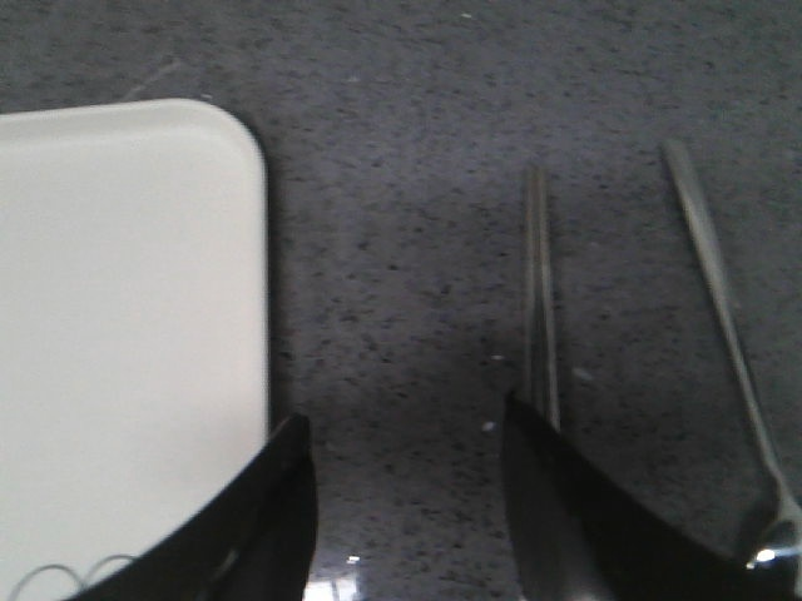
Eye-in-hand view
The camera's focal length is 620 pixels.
left or right of the jaws: the chopsticks near [545, 287]
A. left
B. right
B. right
how far the spoon near [716, 276] from gripper fingers
A. 11 inches
B. 6 inches
B. 6 inches
For this image, determine the depth of the chopsticks near [545, 287].
A. 9 inches
B. 15 inches
A. 9 inches
